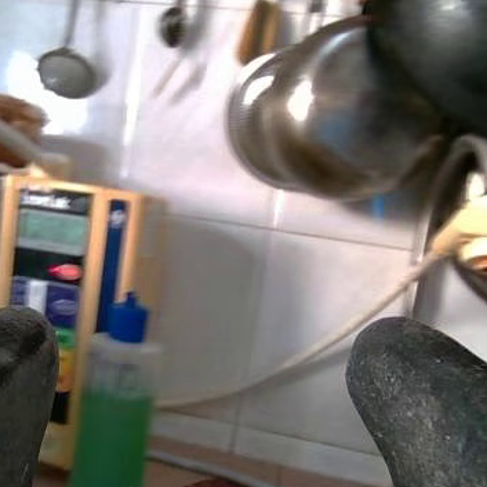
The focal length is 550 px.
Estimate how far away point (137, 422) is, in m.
0.431
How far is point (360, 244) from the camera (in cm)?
61.4
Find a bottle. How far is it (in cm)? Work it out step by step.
Pixel: (108, 443)
Edge pixels: (80, 421), (148, 430)
Apparent span = sqrt((148 - 80)^2 + (430 - 421)^2) = 69 px
Actual span: about 5.5 cm
Distance = focal length * actual span / apparent span = 550 * 5.5 / 69 = 43.8 cm
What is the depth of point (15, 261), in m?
0.507
